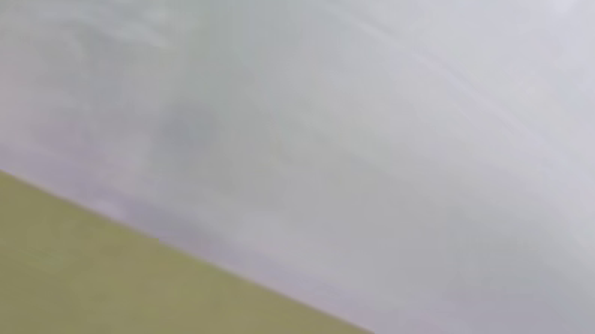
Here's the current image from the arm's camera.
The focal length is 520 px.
> I want to know how far the point at (x=153, y=202) is from the camera.
22.3 inches.
> camera to the point at (x=589, y=98) distance pls
17.7 inches.
> does the point at (x=201, y=303) exceed 30 inches in distance from the camera
Return a boolean.
False
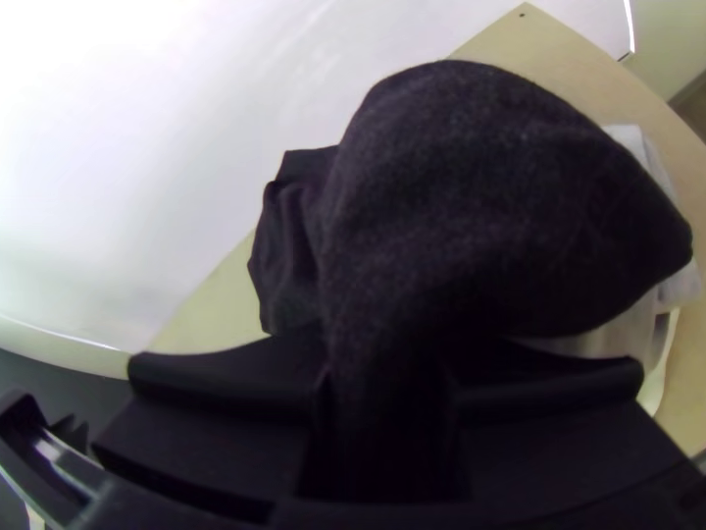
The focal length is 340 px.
> I want to know how far the point at (x=98, y=215) is from the camera.
20.7 inches.
> camera to the point at (x=415, y=45) distance pls
16.1 inches.
> does the point at (x=148, y=123) exceed 30 inches in distance from the camera
Return a boolean.
False
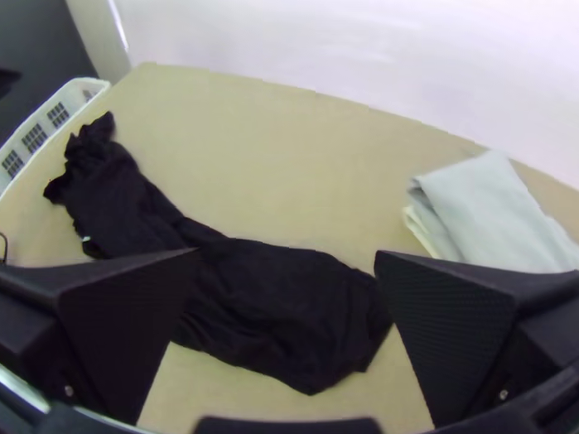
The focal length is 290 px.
> I want to know how far the point at (x=315, y=166) is from the camera.
16.3 inches.
> camera to the shirt at (x=265, y=305) distance pls
12.2 inches.
> does the point at (x=279, y=289) exceed 29 inches in distance from the camera
Return a boolean.
False
